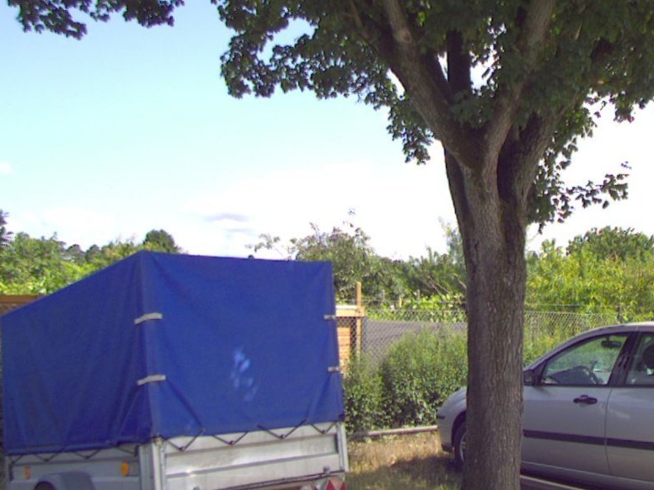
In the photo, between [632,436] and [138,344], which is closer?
[138,344]

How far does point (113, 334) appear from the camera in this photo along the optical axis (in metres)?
4.27

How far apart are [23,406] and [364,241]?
13177 millimetres

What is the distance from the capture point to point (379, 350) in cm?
1191

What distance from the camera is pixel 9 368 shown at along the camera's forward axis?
5452 millimetres

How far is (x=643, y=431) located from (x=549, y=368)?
45.9 inches

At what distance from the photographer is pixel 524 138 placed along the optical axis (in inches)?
216

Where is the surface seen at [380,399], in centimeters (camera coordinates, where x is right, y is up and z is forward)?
(72, -194, 1077)

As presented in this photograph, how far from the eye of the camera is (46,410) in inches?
195

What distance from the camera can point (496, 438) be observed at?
24.1 ft

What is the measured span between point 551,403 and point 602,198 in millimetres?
1935

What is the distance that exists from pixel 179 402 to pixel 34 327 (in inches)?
62.4

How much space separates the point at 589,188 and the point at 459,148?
134 cm

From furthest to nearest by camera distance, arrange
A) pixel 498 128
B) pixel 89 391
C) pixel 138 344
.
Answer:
pixel 498 128, pixel 89 391, pixel 138 344

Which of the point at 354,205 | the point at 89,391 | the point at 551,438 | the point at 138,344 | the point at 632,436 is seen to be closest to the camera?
the point at 138,344

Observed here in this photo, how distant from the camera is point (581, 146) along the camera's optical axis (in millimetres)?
6636

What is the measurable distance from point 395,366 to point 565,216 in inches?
191

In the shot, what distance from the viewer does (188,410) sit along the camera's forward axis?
402 cm

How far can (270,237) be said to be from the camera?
62.6 feet

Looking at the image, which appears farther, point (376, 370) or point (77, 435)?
point (376, 370)

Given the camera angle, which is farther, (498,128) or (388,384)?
(388,384)

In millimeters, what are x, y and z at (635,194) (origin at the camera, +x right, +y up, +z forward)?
(2060, 327, 5452)

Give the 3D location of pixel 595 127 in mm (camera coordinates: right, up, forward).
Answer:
(2096, 879, 6428)
